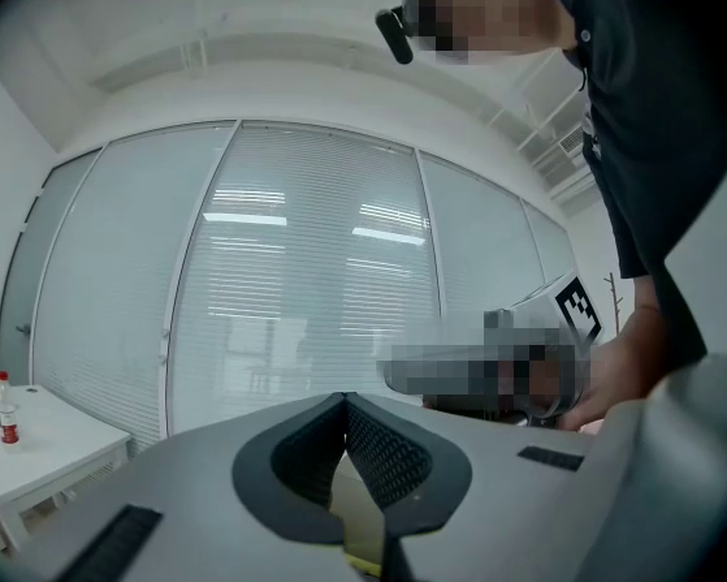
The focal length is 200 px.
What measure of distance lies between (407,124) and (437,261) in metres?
1.113

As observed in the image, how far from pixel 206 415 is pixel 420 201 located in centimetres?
136.0

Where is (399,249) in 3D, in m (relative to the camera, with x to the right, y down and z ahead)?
(0.165, -0.188, 0.877)

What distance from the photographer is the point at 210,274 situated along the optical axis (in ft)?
2.017

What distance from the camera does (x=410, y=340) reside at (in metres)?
0.785

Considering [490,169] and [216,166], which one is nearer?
[216,166]

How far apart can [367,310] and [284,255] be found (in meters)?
0.390

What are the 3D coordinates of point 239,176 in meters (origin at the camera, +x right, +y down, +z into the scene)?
(-0.565, -0.545, 0.742)

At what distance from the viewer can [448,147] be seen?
4.113 ft

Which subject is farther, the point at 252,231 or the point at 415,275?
the point at 415,275

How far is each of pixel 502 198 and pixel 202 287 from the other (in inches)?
76.80

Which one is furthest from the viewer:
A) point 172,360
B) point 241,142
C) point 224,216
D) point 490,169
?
point 490,169

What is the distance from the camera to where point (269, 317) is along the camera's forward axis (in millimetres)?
652

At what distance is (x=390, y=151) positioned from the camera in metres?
1.056

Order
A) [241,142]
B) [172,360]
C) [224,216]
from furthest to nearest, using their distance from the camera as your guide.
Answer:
[241,142] > [224,216] > [172,360]

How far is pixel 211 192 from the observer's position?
0.681m

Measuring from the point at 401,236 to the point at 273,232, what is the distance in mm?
563

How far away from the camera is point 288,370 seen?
627 millimetres

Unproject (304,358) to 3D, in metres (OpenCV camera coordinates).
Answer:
(-0.206, 0.242, 0.654)

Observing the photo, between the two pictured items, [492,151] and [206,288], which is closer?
[206,288]

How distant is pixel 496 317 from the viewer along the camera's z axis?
175 millimetres

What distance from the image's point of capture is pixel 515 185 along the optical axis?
1.456 metres

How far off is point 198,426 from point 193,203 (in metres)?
0.900
